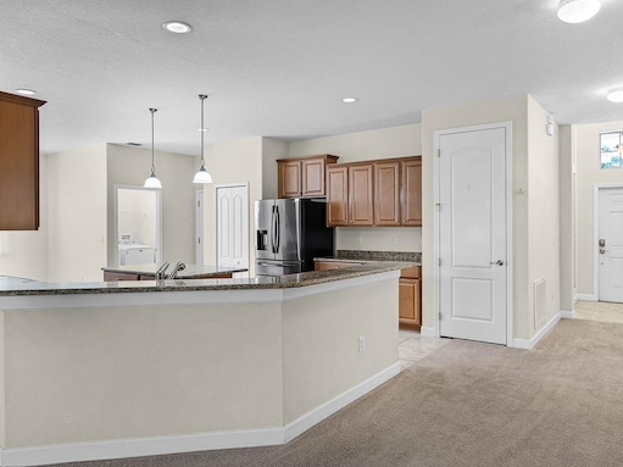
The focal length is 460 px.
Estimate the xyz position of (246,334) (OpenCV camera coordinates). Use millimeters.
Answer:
(-374, 585, 2693)

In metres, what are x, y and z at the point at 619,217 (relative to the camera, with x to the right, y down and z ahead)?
(4.94, -0.25, 7.33)

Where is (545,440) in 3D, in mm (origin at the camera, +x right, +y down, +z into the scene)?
(1387, 1227, 2745)

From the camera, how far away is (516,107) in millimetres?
4712

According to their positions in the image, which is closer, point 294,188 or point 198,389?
point 198,389

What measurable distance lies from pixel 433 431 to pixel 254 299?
1.40m

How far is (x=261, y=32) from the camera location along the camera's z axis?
3095 mm

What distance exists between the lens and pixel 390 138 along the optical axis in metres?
6.38

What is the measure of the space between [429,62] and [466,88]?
91cm

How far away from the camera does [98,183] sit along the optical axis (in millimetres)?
7555

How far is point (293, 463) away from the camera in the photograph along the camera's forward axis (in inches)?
97.6

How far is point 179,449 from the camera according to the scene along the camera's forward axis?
2.60m

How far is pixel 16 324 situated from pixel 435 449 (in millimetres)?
2402

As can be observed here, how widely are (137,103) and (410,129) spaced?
3.44m

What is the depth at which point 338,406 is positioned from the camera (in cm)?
320

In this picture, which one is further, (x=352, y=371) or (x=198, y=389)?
(x=352, y=371)

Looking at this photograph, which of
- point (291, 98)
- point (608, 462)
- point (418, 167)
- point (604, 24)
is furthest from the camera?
point (418, 167)

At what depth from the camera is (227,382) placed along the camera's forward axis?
268 centimetres

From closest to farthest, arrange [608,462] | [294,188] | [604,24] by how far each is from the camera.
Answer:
[608,462] < [604,24] < [294,188]

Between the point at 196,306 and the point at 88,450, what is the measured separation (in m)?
0.94

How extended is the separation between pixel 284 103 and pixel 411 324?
9.81 ft

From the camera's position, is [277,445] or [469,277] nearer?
[277,445]

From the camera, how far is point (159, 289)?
2554mm
